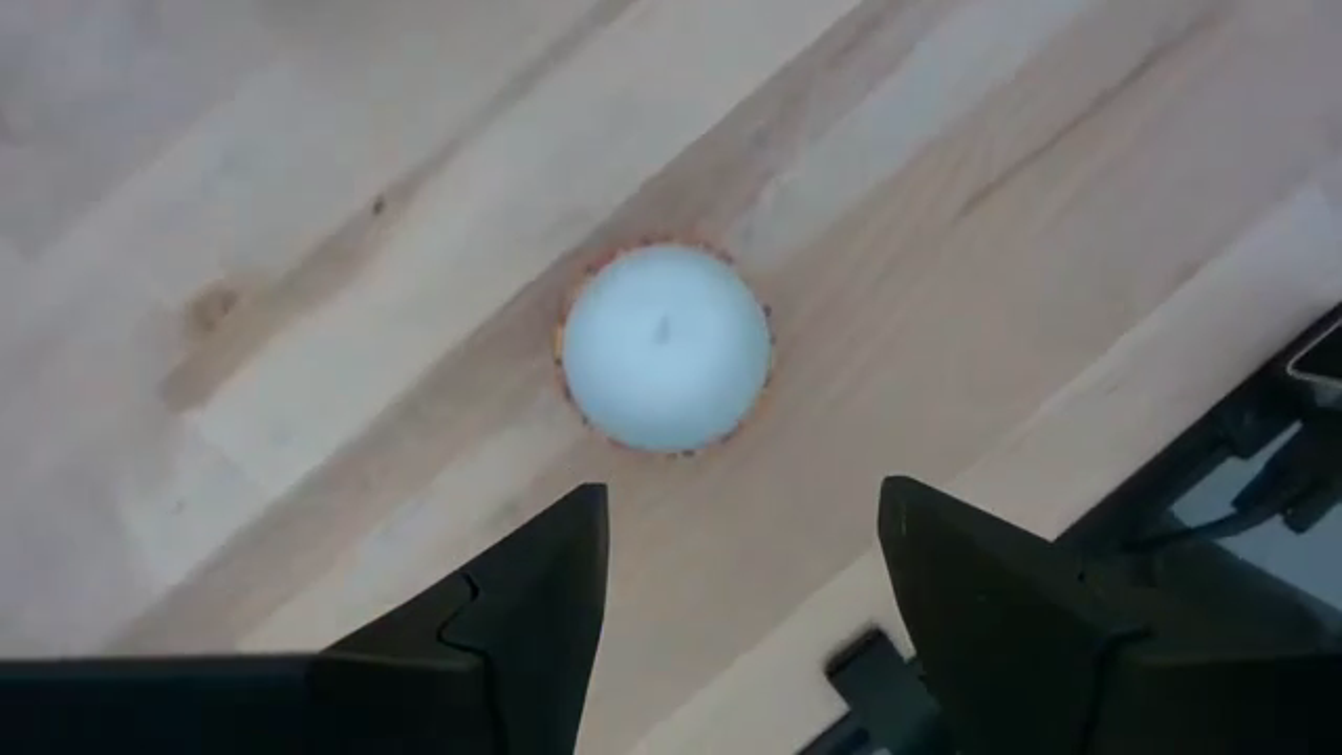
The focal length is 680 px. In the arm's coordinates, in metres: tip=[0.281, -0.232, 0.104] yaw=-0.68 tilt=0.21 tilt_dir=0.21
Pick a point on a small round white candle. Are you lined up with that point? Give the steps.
Small round white candle: pixel (663, 359)
Spot straight below the gripper: (675, 401)
Gap right in the picture: about -0.003 m
Gap up in the picture: about 0.012 m
Picture right, in the arm's axes = (cos(yaw), sin(yaw)) = (cos(-0.68), sin(-0.68)) = (0.778, -0.629)
Picture up, in the arm's axes = (-sin(yaw), cos(yaw)) = (0.629, 0.778)
Move = gap right * picture right + gap up * picture up = -0.003 * (0.778, -0.629) + 0.012 * (0.629, 0.778) = (0.005, 0.011) m
Target = tip + move = (0.281, -0.232) + (0.005, 0.011) = (0.286, -0.221) m
Length of the move = sqrt(0.005^2 + 0.011^2) = 0.012 m
Lined up (within 0.02 m)? 0.012 < 0.02, so yes
